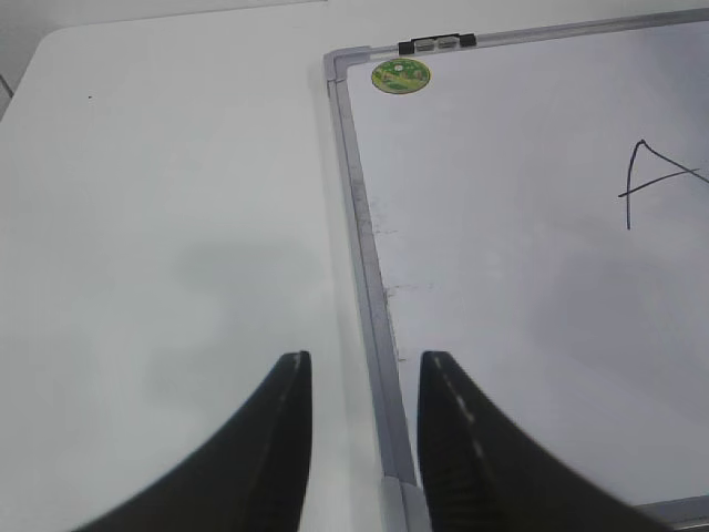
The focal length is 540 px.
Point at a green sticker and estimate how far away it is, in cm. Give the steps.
Position in the image: (397, 77)
Endpoints: (372, 76), (430, 76)
Apparent size = 430 - 372 = 58 px
True size ≈ 5.4 cm
Depth = focal length * true size / apparent size = 540 * 5.4 / 58 = 50.3 cm
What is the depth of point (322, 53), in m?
0.55
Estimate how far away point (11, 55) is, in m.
0.62
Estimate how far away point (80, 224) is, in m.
0.42
